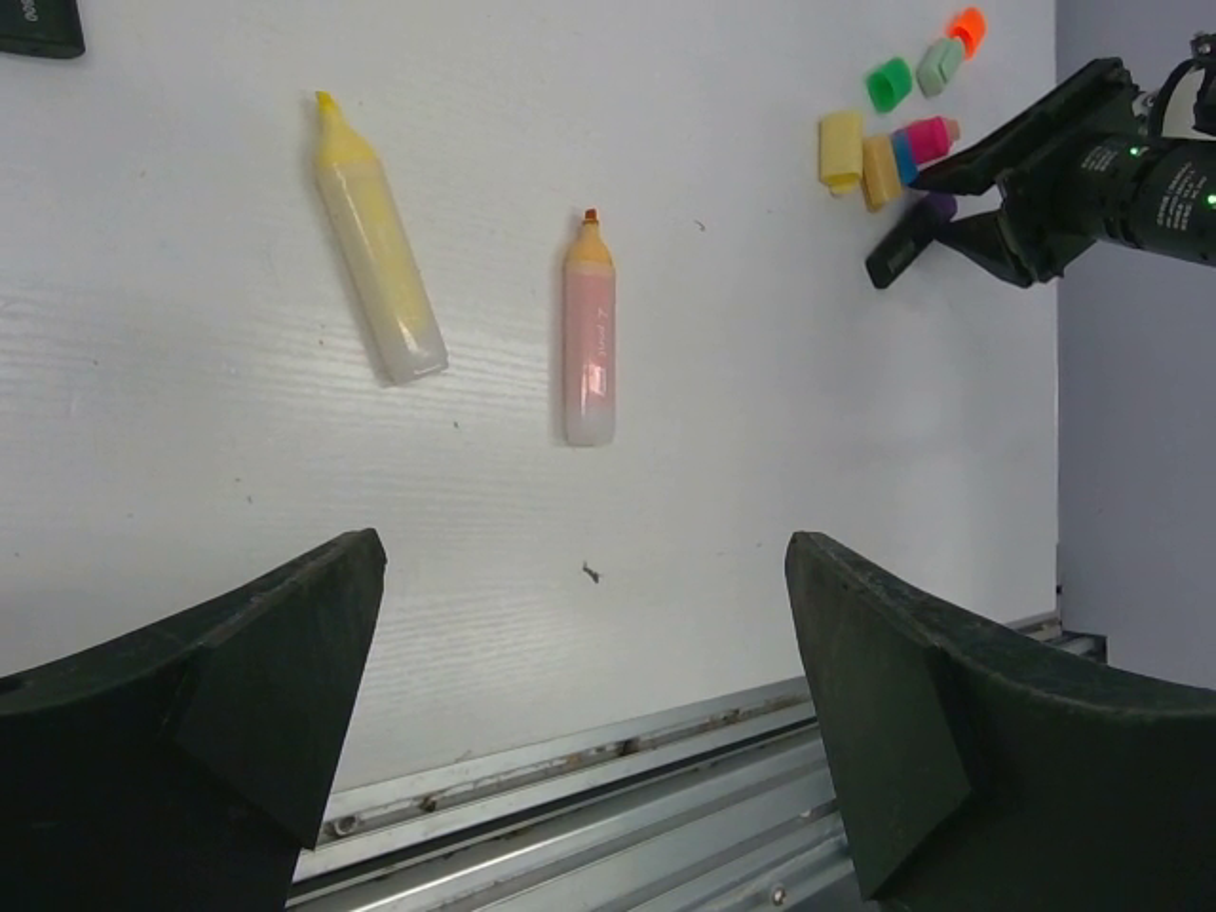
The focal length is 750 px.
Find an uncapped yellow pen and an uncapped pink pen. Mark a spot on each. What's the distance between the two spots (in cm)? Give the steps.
Uncapped yellow pen: pixel (377, 247), depth ≈ 25.9 cm
Uncapped pink pen: pixel (588, 333), depth ≈ 31.9 cm
Gap across the image ≈ 7.4 cm
Depth gap = 31.9 - 25.9 = 6.0 cm
Distance = √(gap across the image² + depth gap²) = √(7.4² + 6.0²) = 9.5 cm
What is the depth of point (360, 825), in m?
0.273
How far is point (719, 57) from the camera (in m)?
0.388
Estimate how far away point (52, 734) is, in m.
0.064
